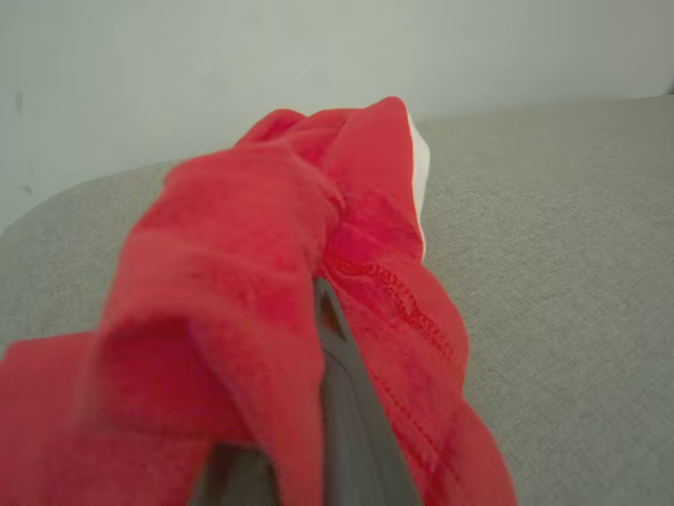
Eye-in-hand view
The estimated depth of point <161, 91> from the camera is 31.5 centimeters.
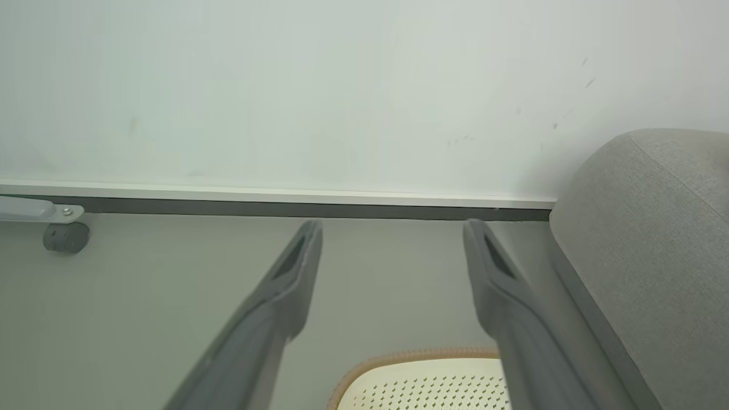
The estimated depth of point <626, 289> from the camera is 46.7 centimeters.
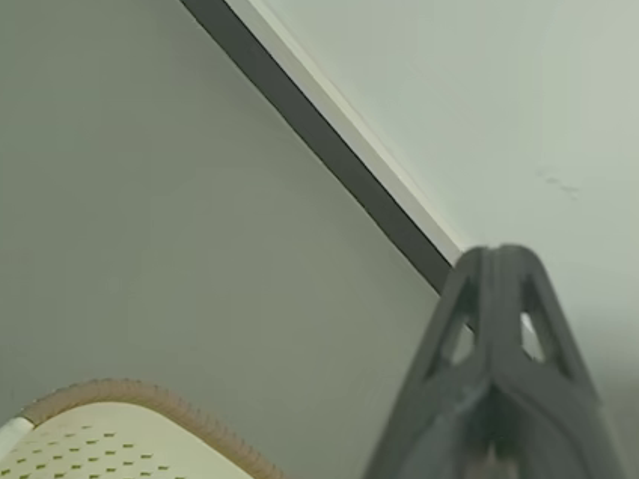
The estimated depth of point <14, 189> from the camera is 56.5 centimeters.
